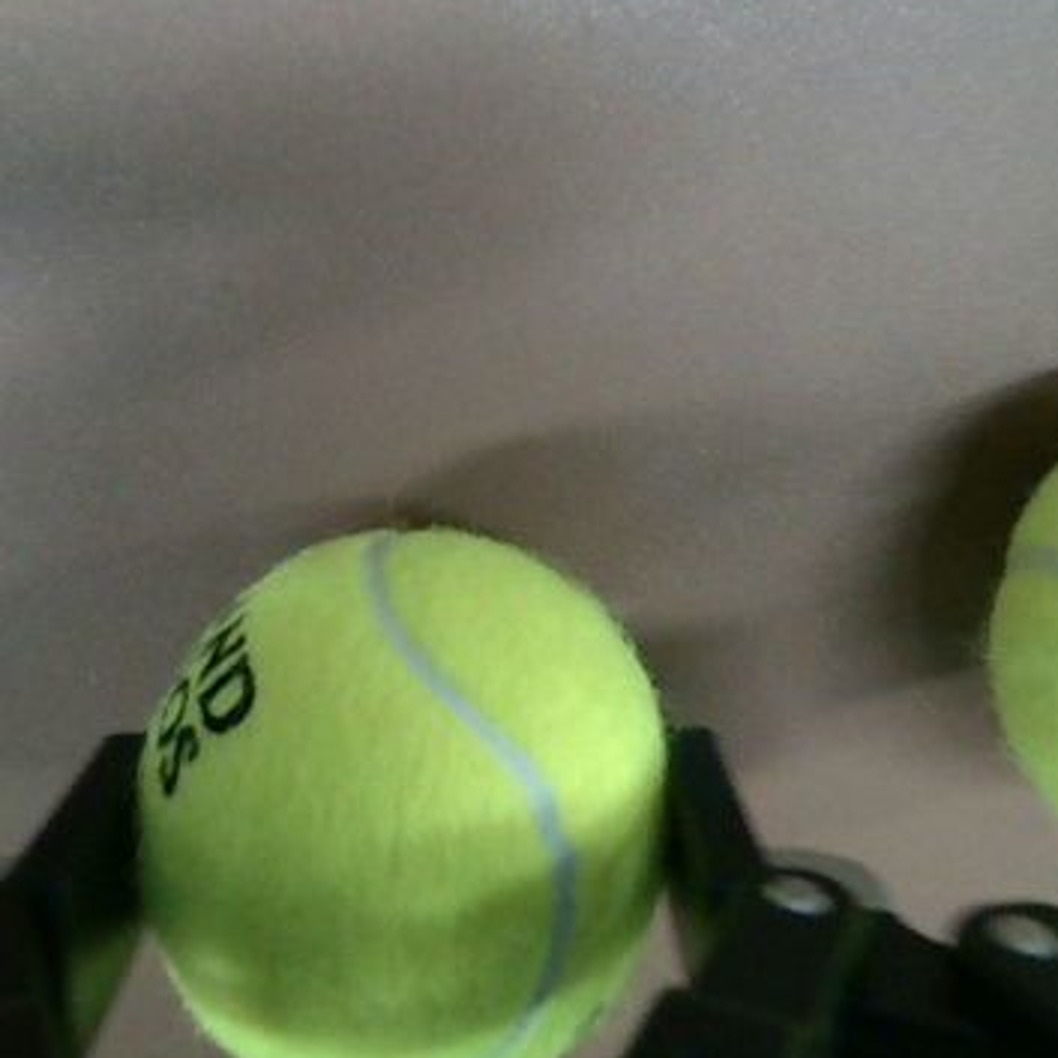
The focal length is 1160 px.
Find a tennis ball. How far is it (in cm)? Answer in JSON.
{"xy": [403, 792], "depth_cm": 12.1}
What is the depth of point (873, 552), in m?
0.17
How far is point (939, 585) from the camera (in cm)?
17.0
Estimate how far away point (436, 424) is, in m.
0.16
